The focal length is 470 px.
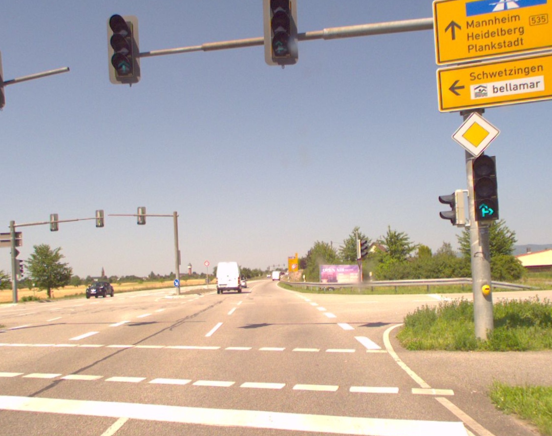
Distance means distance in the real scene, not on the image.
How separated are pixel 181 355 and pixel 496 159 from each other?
6.57 m

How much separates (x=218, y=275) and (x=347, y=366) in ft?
105

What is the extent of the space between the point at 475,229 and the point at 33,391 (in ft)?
128

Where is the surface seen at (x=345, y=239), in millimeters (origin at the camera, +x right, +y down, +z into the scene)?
(8481, 2766, 58006)

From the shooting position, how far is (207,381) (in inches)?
253

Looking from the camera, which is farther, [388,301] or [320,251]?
[320,251]

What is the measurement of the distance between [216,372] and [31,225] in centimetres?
3538

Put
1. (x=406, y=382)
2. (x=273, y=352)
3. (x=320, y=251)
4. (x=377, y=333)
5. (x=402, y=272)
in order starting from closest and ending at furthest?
(x=406, y=382), (x=273, y=352), (x=377, y=333), (x=402, y=272), (x=320, y=251)

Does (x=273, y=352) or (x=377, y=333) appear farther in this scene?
(x=377, y=333)

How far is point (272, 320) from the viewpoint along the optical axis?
14493 millimetres

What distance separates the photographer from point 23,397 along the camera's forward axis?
18.8ft

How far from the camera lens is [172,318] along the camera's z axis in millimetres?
16259

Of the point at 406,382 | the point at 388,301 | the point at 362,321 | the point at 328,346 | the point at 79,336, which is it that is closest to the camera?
the point at 406,382

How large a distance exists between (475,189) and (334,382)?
13.8 feet

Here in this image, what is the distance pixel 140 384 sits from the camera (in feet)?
20.7

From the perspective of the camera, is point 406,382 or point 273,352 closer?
point 406,382

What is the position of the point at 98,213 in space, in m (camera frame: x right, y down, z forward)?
(-14.06, -0.31, 37.69)

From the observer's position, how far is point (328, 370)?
269 inches

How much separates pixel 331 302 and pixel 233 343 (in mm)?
12431

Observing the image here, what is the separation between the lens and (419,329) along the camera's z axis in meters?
10.1

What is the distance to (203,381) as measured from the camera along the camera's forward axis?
640 cm

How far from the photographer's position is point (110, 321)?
52.4 feet

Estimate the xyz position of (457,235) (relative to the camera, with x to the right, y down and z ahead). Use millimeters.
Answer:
(15752, 1547, 41459)
